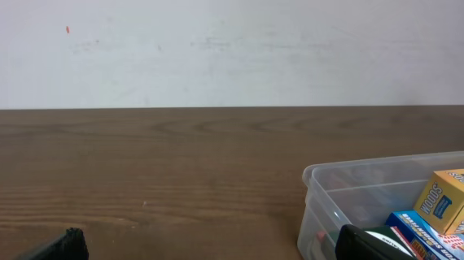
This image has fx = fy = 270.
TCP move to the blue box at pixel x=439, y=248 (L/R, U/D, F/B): Right 23.4 centimeters, down 13.4 centimeters, forward 12.0 centimeters.
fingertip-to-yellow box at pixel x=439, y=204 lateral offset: Right 24.8 centimeters.
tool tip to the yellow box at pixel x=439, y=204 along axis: 15.1 centimeters.
